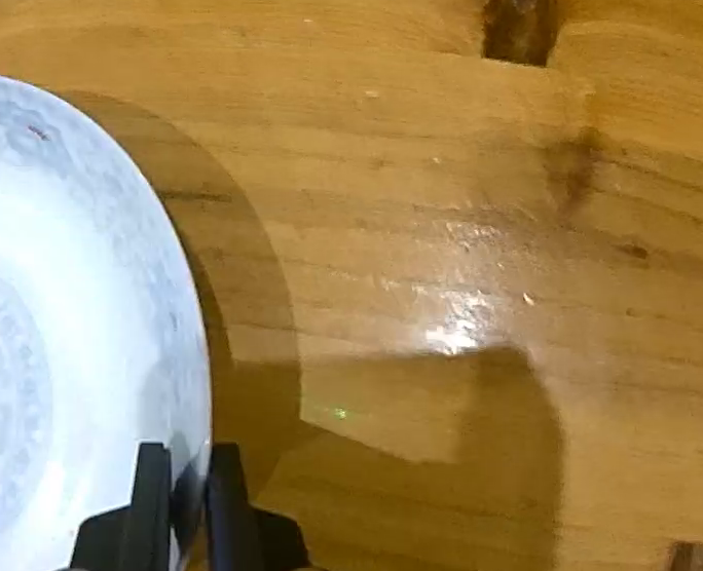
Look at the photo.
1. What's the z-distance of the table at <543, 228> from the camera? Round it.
Estimated at 14 centimetres.
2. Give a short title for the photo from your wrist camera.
Gripper at a dish's rim
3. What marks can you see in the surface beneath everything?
It has wood grain lines and a few dark brown knots.
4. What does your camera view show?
Black gripper fingers straddle the rim of a white and pale blue dish on a shiny wooden surface, with shadows falling across the wood.
